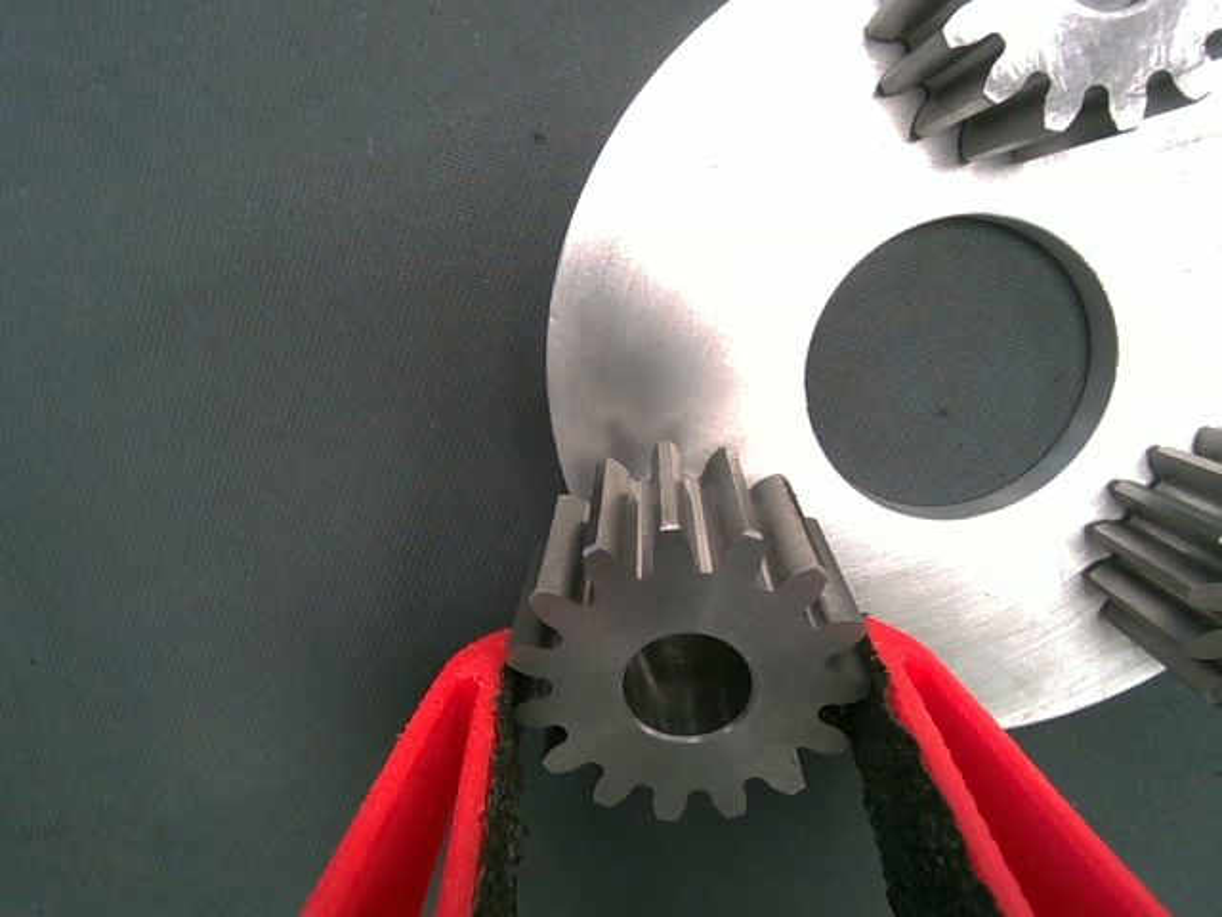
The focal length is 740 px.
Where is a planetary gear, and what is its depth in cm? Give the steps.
Location: (690, 629)
Opposite edges: (532, 579), (859, 696)
Span in the image = √((859 − 532)² + (696 − 579)²) = 347 px
Physical span ≈ 3.9 cm
Depth = focal length × physical span / span in the image = 740 × 3.9 / 347 = 8.3 cm
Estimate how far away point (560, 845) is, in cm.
16.4
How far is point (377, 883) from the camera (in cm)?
6.4
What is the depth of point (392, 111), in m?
0.13
